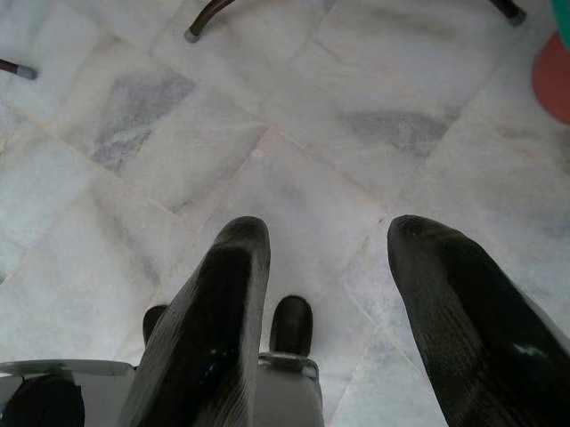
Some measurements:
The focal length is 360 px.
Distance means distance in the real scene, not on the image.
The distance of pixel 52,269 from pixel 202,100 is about 17.8 inches.
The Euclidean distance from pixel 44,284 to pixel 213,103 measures 19.4 inches.
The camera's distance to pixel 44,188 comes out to 29.5 inches.
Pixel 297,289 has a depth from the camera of 25.6 inches.
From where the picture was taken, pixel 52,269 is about 28.2 inches away.
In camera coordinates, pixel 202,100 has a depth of 28.9 inches.
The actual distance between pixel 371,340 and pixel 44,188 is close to 28.3 inches.
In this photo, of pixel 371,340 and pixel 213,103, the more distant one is pixel 213,103.
